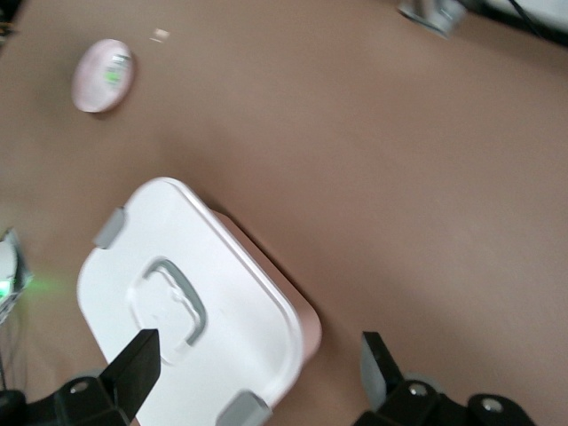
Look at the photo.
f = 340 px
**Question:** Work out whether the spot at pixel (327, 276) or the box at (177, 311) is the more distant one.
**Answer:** the spot at pixel (327, 276)

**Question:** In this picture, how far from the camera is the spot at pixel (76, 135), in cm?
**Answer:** roughly 84.1 cm

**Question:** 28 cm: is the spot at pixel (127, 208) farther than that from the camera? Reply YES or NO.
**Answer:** YES

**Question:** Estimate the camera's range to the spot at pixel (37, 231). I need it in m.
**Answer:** roughly 0.845 m

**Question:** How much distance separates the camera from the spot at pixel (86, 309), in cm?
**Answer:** roughly 49.4 cm

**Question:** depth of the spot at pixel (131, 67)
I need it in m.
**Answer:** roughly 0.786 m

